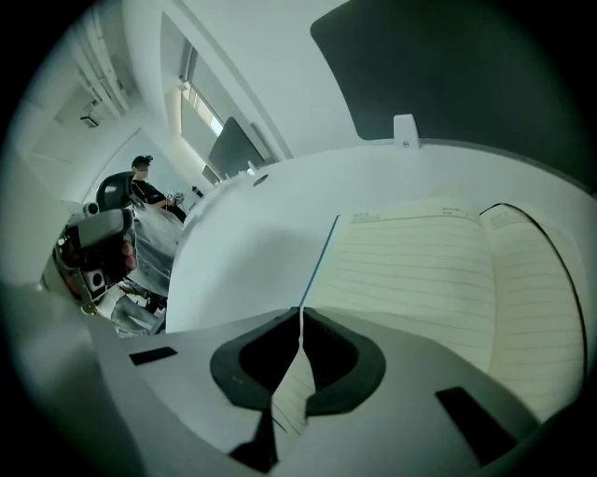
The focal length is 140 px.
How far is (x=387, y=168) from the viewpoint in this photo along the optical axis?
186 mm

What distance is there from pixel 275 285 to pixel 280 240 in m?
0.072

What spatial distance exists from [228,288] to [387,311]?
0.734ft

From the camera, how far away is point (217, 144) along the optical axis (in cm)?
64.1

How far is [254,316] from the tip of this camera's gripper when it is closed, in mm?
80

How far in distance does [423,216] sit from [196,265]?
47.6 centimetres

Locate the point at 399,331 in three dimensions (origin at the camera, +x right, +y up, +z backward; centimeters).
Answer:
(9.0, -8.4, -9.7)

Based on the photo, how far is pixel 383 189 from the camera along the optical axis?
167mm

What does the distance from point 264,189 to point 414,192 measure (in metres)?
0.362

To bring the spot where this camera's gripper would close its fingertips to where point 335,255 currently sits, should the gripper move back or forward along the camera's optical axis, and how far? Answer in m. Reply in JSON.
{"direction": "forward", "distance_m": 0.044}

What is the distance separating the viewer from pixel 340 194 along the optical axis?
8.16 inches

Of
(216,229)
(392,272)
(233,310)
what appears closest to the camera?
(392,272)

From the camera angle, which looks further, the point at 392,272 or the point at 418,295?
the point at 392,272

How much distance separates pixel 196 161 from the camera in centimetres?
180.4

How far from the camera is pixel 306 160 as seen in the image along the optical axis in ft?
1.212

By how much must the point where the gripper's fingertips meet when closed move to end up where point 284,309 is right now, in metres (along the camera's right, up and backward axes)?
(-0.010, -0.026, -0.038)

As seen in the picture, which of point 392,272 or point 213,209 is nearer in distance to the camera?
point 392,272

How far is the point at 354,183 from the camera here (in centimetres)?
20.4

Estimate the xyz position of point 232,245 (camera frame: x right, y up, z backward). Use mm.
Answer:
(-145, -16, -287)

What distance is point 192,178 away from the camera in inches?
73.17

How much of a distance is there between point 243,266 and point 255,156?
0.520m

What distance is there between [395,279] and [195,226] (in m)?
0.827

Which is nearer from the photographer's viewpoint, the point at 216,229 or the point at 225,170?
the point at 216,229

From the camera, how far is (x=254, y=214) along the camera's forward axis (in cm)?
32.2

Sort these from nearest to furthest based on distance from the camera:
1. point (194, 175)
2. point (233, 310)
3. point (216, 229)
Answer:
point (233, 310) → point (216, 229) → point (194, 175)

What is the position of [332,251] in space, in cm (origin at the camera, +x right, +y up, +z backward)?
(3.7, -1.5, -15.6)

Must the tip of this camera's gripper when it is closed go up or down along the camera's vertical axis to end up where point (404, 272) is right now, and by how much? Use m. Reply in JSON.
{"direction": "up", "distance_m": 0.023}
